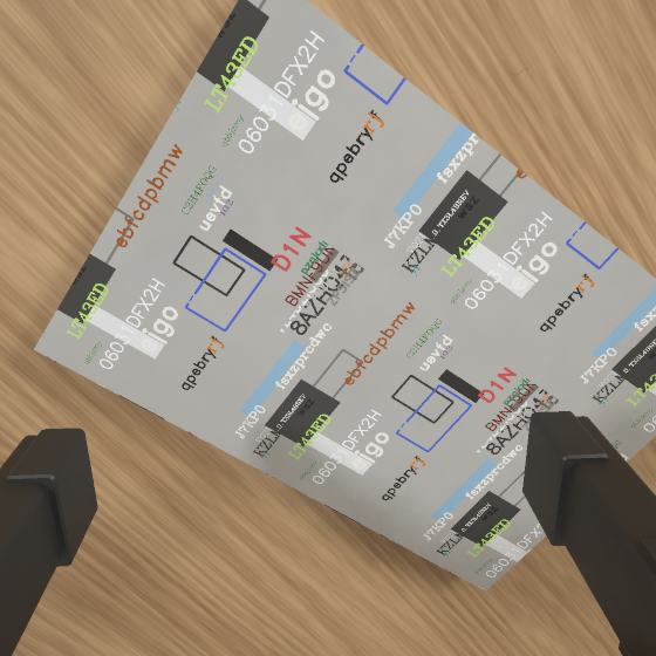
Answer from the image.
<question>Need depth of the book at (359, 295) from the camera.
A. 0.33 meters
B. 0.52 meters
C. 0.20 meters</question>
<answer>C. 0.20 meters</answer>
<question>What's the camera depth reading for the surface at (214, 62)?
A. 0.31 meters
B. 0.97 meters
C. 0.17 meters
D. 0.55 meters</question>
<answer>C. 0.17 meters</answer>
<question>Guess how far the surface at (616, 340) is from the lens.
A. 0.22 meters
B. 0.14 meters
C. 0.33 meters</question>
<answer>A. 0.22 meters</answer>
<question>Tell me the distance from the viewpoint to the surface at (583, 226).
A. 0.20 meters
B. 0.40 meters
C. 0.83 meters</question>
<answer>A. 0.20 meters</answer>
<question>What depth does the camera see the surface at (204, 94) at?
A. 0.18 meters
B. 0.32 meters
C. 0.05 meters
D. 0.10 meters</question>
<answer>A. 0.18 meters</answer>
